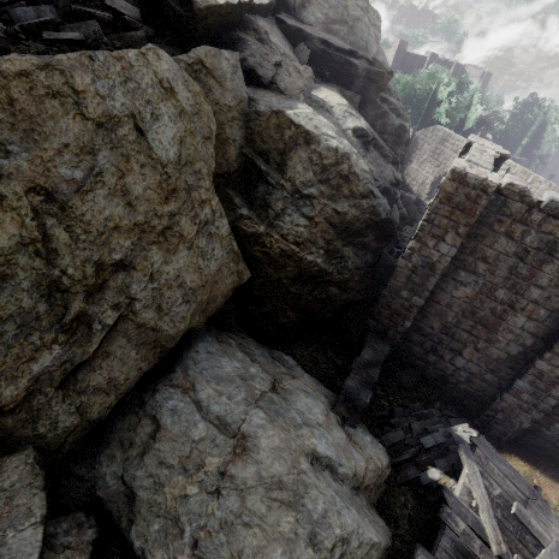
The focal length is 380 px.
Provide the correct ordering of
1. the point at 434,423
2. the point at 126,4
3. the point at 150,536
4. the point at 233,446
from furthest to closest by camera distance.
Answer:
the point at 434,423 > the point at 126,4 > the point at 233,446 > the point at 150,536

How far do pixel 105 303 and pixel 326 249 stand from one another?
22.6 ft

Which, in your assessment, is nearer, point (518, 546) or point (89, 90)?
point (89, 90)

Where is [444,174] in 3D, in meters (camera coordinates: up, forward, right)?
(9.07, 33.83, 14.50)

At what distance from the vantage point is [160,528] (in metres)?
6.94

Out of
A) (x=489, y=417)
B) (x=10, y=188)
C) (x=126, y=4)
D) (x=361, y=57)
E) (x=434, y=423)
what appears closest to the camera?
(x=10, y=188)

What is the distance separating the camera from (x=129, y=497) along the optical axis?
24.3ft

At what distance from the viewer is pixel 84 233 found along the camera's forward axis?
288 inches

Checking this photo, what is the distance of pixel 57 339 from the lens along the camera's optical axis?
714cm

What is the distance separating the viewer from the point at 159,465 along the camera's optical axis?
7.70 m

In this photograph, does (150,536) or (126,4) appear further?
(126,4)

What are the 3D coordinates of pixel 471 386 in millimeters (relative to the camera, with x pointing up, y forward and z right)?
(-3780, 13003, 6761)

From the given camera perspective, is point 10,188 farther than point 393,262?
No

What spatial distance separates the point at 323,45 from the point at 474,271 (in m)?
13.0

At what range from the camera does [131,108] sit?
801 centimetres

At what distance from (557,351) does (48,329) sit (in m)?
12.9

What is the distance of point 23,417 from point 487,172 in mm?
12230

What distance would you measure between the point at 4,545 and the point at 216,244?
273 inches

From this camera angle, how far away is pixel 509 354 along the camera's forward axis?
11.9 meters

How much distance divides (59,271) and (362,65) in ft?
56.1

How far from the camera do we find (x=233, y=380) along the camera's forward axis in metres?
9.36

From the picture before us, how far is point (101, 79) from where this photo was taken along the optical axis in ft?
24.5

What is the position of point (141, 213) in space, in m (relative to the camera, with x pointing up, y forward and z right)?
(1.35, 8.30, -2.88)
